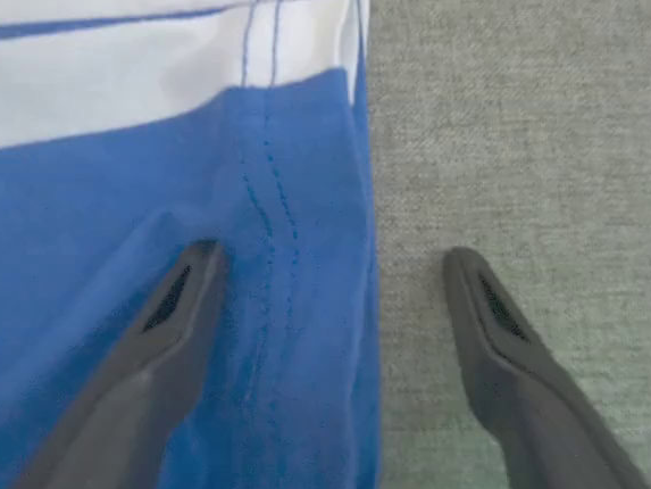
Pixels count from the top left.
[request] How far off is pixel <286, 140> from whoever took this picture? Roughly is fine. Tell me briefly.
[reply] About 10 centimeters from the camera.
[request] Depth estimate for pixel <608, 183>, please. Roughly is fine. Tell me briefly.
[reply] 10 centimeters.
[request] Along the viewing direction, how far away is pixel <480, 487>? Roughly is fine. Tell me briefly.
[reply] 9 centimeters, roughly.
[request] What's the distance from my viewpoint to pixel <125, 387>? Roughly is fine. Tell me briefly.
[reply] Around 7 centimeters.
[request] What is the true 3D distance from pixel <125, 387> to pixel <286, 140>? Roughly is fine. Tell me briefly.
[reply] Roughly 5 centimeters.
